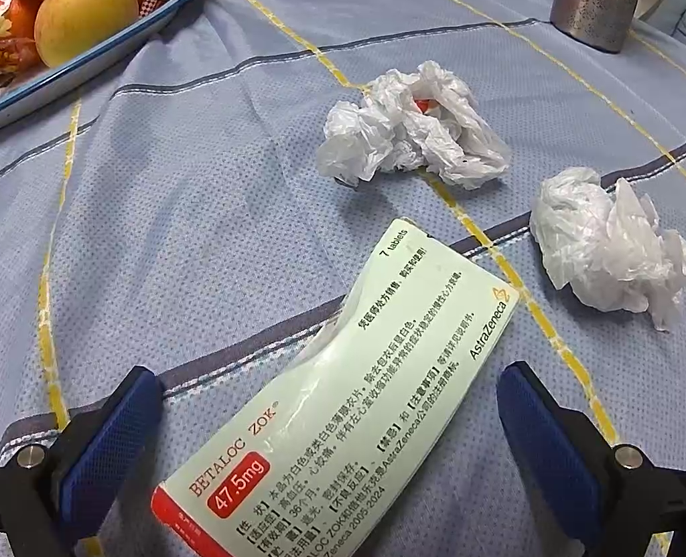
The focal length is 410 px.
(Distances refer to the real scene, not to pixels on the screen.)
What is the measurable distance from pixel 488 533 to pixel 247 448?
0.069 metres

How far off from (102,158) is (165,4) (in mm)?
161

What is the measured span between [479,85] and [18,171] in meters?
0.264

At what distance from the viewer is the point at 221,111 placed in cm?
18.7

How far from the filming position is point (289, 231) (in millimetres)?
147

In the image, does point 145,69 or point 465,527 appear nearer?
point 465,527

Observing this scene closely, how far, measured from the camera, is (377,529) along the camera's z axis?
3.73 inches

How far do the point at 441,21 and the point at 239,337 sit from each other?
26.5 cm

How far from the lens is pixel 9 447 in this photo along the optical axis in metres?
0.095

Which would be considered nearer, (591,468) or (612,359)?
(591,468)

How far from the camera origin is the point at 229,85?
0.660 feet

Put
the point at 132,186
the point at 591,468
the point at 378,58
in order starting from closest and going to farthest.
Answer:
the point at 591,468, the point at 132,186, the point at 378,58

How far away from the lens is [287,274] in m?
0.138

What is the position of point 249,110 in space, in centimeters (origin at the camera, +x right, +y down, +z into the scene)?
(-4.6, -8.2, 18.7)

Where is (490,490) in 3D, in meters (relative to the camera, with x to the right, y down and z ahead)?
(0.041, 0.059, 0.099)

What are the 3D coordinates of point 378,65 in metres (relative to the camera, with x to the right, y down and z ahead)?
(0.021, -0.121, 0.214)

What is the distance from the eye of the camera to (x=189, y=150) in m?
0.171

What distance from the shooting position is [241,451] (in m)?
0.091

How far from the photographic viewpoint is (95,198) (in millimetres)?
149

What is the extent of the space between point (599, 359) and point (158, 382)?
0.464ft

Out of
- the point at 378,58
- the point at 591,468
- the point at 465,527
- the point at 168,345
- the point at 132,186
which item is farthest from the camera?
the point at 378,58

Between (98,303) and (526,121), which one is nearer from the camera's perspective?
(98,303)
